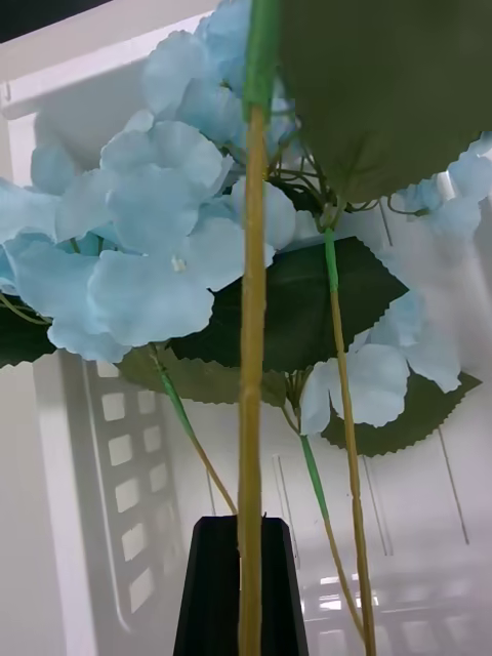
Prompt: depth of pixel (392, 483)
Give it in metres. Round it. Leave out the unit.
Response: 0.26

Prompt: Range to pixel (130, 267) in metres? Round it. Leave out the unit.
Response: 0.13

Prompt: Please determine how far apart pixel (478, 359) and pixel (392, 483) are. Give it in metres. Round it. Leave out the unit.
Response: 0.10

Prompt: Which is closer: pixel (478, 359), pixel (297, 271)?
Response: pixel (297, 271)

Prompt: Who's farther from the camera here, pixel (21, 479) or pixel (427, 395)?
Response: pixel (21, 479)

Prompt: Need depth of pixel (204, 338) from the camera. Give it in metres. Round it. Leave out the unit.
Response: 0.16

